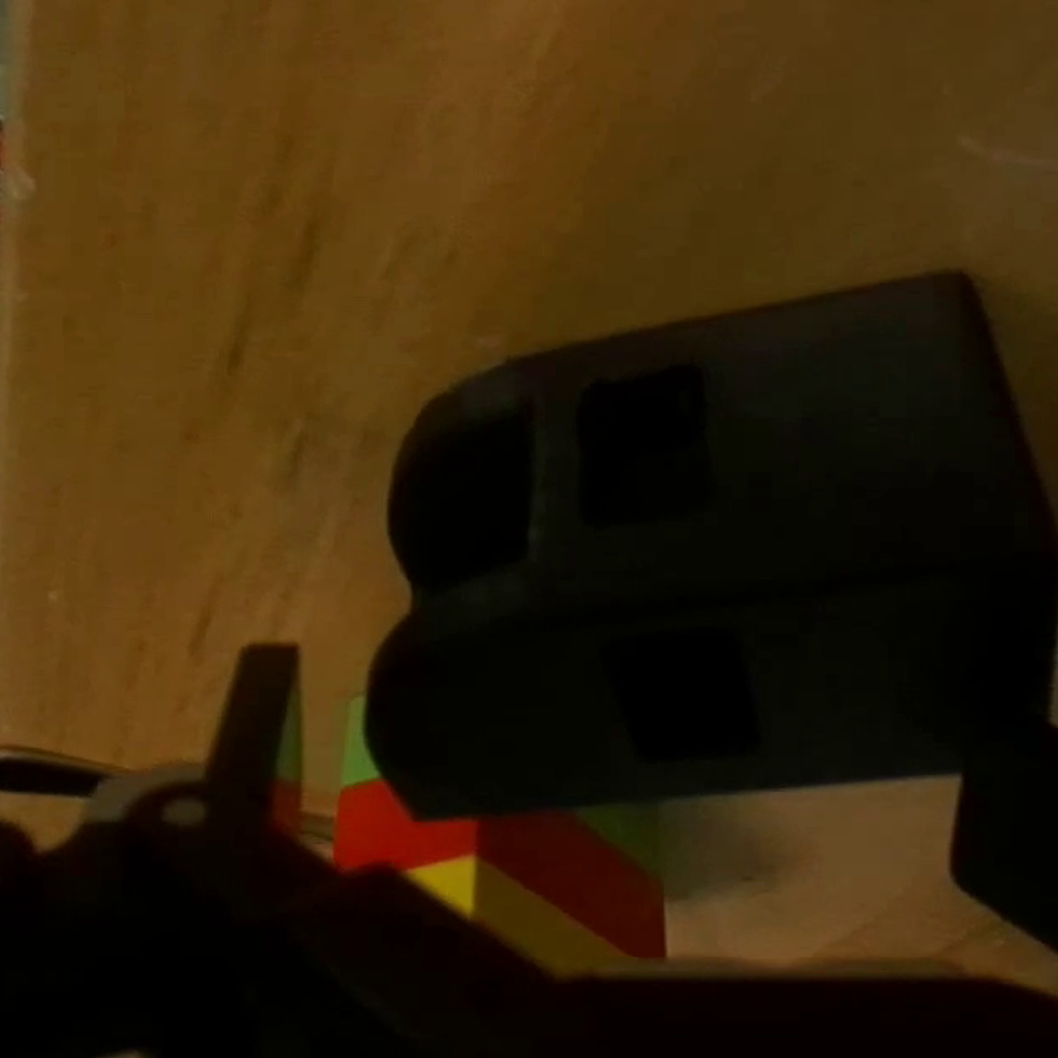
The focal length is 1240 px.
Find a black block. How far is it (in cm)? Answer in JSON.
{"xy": [720, 518], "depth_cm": 13.7}
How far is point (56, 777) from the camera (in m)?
0.264
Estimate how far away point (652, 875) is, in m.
0.242
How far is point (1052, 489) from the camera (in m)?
0.177
